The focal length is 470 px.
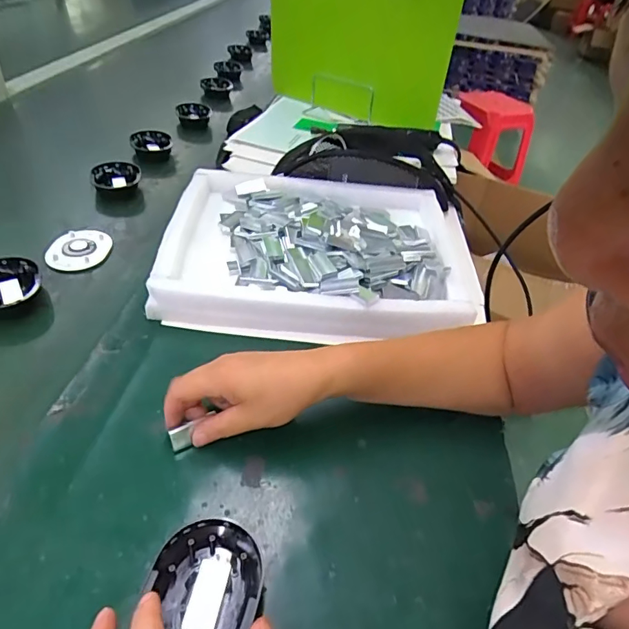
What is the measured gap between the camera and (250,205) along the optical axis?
2.142ft

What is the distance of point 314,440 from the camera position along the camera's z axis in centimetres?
41.5

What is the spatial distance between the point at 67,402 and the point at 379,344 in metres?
0.28

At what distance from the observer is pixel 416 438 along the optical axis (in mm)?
432

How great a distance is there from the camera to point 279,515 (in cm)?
36.0

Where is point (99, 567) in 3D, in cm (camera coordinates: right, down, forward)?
(-14.7, 17.3, 32.1)

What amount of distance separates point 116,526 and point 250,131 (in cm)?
74.6

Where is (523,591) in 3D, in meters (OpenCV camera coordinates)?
(0.109, 0.145, 0.246)

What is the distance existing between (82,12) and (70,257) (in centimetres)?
137.8

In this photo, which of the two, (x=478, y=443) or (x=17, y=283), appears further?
(x=17, y=283)

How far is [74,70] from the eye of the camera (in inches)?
43.16

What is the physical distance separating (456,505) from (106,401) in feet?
1.04

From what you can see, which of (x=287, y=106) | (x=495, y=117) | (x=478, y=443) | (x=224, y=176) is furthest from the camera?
(x=495, y=117)

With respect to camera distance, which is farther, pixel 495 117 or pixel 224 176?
pixel 495 117

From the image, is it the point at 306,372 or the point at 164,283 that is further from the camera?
the point at 164,283

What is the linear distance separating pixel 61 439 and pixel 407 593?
297 millimetres

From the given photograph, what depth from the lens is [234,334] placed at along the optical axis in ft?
1.70

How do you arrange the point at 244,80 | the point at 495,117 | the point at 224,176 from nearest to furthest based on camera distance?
1. the point at 224,176
2. the point at 244,80
3. the point at 495,117

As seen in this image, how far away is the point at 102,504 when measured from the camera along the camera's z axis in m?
0.36

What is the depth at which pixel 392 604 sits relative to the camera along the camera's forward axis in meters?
0.33

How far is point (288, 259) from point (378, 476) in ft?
0.89

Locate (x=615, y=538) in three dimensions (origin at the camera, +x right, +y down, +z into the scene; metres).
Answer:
(0.135, 0.101, 0.211)

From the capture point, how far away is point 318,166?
69.5cm
